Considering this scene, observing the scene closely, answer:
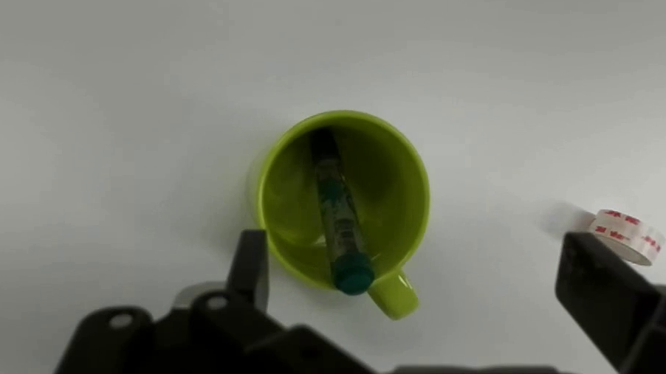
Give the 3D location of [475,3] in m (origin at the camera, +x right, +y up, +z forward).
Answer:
(0.094, 0.121, 0.361)

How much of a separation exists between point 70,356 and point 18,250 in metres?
0.256

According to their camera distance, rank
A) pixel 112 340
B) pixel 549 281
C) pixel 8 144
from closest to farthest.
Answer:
1. pixel 112 340
2. pixel 8 144
3. pixel 549 281

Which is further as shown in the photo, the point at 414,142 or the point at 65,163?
the point at 414,142

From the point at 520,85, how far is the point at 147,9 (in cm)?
24.6

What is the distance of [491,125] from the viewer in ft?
1.211

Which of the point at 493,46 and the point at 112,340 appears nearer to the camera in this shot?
the point at 112,340

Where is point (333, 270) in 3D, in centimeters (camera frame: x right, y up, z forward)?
(0.0, -3.8, 24.3)

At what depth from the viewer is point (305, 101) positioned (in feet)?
1.123

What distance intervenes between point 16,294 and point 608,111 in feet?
1.320

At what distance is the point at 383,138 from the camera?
27.1 cm

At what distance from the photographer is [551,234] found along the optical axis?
0.382 meters

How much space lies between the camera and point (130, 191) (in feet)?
1.060

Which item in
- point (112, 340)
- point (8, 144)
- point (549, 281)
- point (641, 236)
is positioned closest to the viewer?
point (112, 340)

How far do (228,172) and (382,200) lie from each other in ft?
0.319

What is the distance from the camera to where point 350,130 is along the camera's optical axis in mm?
302

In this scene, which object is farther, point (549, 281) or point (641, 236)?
point (549, 281)

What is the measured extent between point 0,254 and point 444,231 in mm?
275

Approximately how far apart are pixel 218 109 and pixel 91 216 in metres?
0.099

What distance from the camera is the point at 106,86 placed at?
0.317m

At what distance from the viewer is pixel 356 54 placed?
34.7 centimetres

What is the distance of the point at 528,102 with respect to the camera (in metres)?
0.374

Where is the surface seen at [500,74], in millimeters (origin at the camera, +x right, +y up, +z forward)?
(112, 75, 368)
